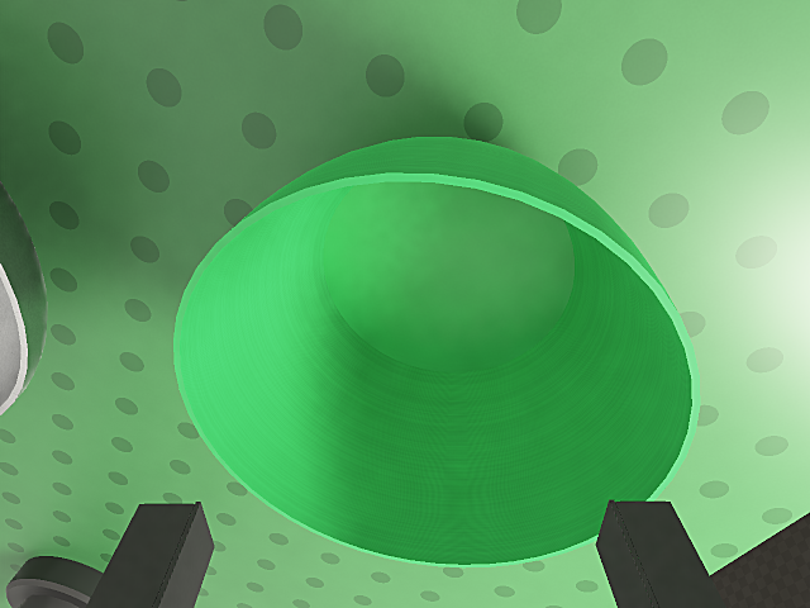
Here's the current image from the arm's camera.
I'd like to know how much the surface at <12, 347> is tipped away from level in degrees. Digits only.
42
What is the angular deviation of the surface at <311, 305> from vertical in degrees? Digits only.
23
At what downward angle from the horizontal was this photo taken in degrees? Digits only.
56
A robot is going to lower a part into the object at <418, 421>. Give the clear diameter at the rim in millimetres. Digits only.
129
